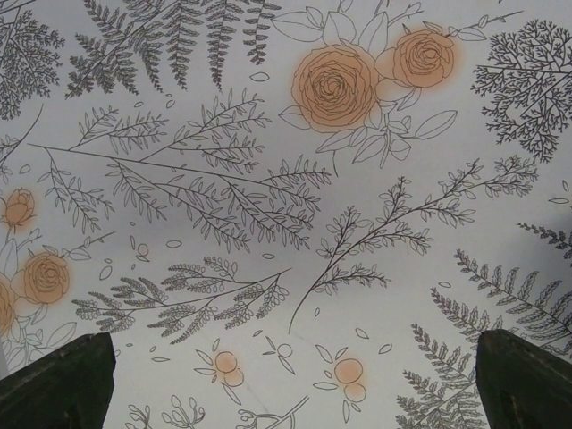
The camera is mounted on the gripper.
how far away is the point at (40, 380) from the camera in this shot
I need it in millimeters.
Looks like 70 millimeters.
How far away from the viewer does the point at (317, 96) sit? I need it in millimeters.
180 millimeters, roughly.
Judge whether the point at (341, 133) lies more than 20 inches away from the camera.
no
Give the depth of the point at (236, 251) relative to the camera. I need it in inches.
It's 7.2 inches away.
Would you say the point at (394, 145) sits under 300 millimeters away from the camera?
yes
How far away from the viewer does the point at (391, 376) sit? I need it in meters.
0.173 meters from the camera.
